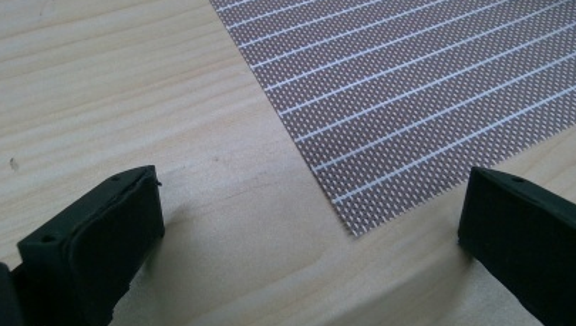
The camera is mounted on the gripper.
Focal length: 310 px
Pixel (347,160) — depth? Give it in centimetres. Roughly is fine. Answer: The camera is 11cm from pixel (347,160).
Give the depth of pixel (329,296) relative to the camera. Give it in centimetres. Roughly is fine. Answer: The camera is 9cm from pixel (329,296).
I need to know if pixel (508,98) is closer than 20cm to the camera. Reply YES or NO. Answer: YES
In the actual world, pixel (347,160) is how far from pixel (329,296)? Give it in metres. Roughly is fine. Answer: My estimate is 0.04m.
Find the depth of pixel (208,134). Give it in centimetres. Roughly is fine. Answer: It's roughly 11cm from the lens.
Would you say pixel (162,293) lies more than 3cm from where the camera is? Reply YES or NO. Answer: YES
